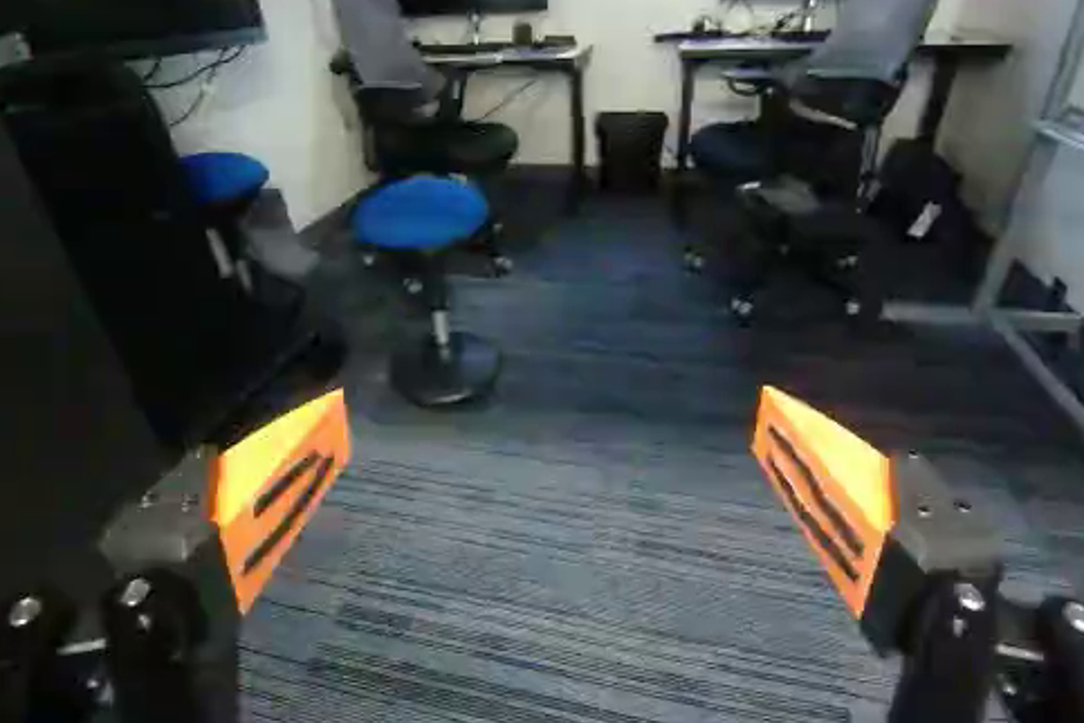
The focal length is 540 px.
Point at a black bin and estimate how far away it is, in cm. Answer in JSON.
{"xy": [629, 135], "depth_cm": 281.2}
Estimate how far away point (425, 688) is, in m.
0.897
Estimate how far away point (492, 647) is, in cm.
94.8
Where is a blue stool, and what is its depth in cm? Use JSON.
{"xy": [420, 216], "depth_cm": 129.0}
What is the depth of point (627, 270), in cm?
216.0
